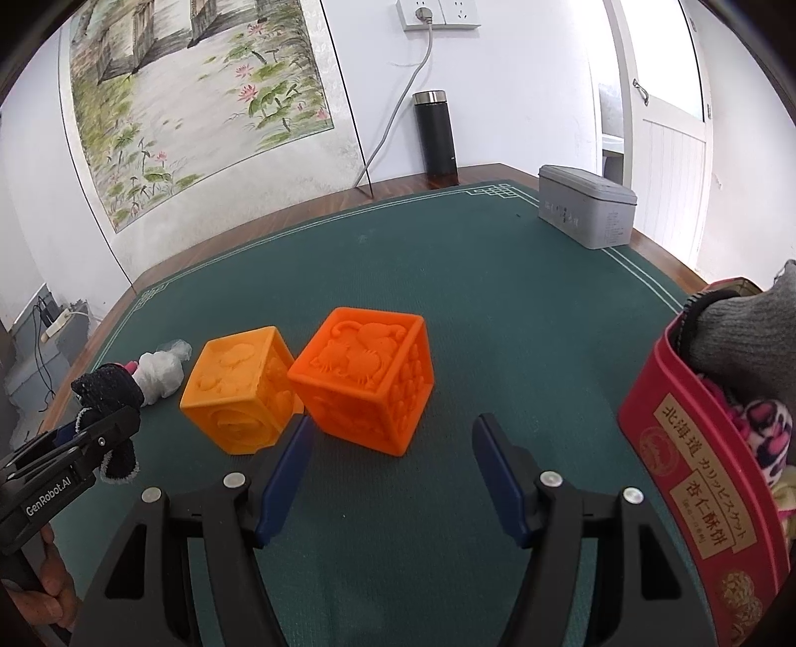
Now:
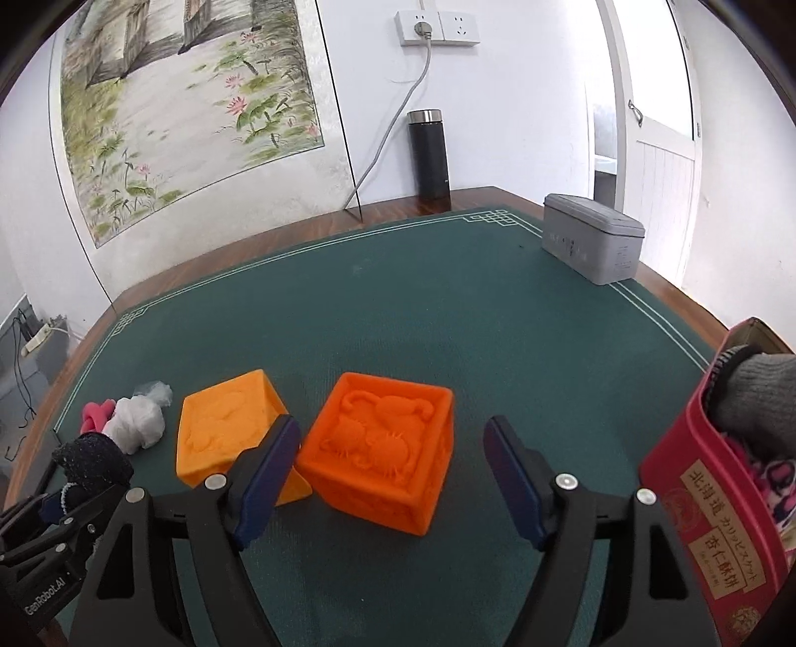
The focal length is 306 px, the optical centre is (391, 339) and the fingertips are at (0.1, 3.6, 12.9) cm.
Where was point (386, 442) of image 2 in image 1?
[363, 357]
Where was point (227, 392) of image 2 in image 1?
[239, 343]
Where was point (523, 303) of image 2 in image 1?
[513, 264]
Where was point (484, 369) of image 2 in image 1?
[471, 319]
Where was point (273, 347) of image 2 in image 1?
[285, 308]
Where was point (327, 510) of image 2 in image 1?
[319, 434]
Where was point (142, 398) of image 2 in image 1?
[164, 353]
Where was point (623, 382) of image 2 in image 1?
[606, 334]
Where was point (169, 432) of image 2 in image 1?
[185, 379]
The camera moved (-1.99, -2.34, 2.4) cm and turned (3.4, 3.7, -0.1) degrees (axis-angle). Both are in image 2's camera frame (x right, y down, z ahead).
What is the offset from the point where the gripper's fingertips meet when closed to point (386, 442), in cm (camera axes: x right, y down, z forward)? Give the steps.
Match in image 1: (363, 357)
Lens distortion: small
Without the rotation = (363, 357) rotated by (-3.4, -3.7, 0.1) degrees = (343, 375)
Parallax in y = 375 - 442 = -67 px
Pixels from centre = 375 - 339 = 36 px
Depth = (focal length * move down - pixels from centre * move ahead) / parallax = (306 * (-2.34) - 36 * 2.4) / (-67) = (-716.04 - 86.4) / (-67) = -802.44 / (-67) = 12.0 cm
Right of the camera: about -0.2 cm
Down from the camera: about 4.2 cm
Offset = (right, down, depth) - fingertips = (-0.2, 4.2, 12.0) - (0.1, 3.6, 12.9) = (-0.3, 0.6, -0.9) cm
Would closing now pinch that exact spot? yes
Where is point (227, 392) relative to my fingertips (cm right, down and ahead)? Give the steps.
Match in image 1: (239, 343)
Lens distortion: too large to triangulate
Depth: about 14.4 cm
Right of the camera: about -8.7 cm
Down from the camera: about 2.8 cm
Offset = (right, down, depth) - fingertips = (-8.7, 2.8, 14.4) - (0.1, 3.6, 12.9) = (-8.8, -0.8, 1.5) cm
Would closing now pinch that exact spot? no
